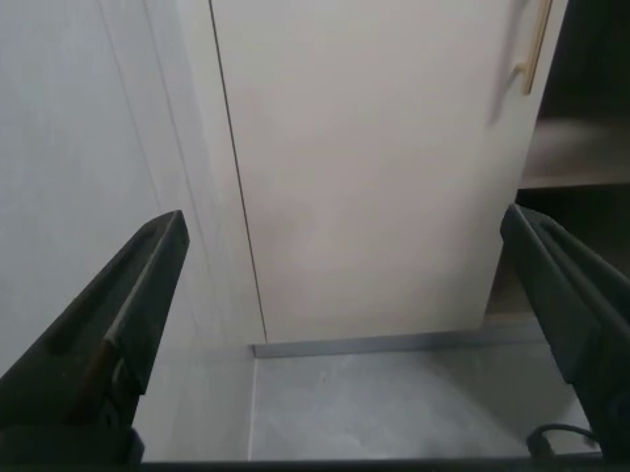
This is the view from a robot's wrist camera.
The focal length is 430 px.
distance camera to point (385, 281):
70.2 centimeters
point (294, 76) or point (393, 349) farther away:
Point (393, 349)
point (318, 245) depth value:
65.4 centimeters
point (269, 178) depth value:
58.3 centimeters
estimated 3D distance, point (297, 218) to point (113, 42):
37.9 centimeters
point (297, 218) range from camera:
62.3 centimeters
